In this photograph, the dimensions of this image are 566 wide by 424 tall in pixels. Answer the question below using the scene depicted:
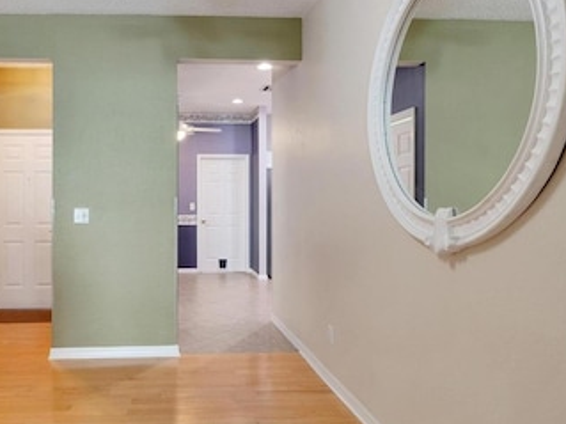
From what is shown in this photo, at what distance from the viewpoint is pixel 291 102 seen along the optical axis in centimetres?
415

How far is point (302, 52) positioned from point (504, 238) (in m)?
2.59

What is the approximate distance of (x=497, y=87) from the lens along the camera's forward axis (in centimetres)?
178

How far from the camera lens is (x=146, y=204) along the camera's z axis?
3582 mm

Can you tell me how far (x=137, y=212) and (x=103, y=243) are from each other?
0.37 meters

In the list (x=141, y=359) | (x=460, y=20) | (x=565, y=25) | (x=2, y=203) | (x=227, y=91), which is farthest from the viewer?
(x=227, y=91)

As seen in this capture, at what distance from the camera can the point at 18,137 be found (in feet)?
15.3

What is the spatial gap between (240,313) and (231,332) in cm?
78

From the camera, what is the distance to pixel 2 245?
4.68 meters

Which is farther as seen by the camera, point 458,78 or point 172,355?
point 172,355

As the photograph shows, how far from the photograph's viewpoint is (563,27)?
1460 millimetres

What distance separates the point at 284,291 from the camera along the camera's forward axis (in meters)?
4.39

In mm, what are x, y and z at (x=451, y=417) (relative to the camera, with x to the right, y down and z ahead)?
(630, 813, 2038)

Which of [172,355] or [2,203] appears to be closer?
[172,355]

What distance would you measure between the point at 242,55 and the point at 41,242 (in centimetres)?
310

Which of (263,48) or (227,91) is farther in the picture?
(227,91)

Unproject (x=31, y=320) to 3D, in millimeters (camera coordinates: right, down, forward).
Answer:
(-2629, 1132, 4376)

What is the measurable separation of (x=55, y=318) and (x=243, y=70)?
3.28 meters

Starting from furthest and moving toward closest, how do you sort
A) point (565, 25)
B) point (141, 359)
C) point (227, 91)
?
point (227, 91)
point (141, 359)
point (565, 25)

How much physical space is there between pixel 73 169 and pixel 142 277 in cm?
104

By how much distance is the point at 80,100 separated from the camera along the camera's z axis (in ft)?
11.2

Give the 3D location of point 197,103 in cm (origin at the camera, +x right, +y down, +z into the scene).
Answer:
(-133, -163, 672)

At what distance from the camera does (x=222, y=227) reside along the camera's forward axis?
8.20 metres
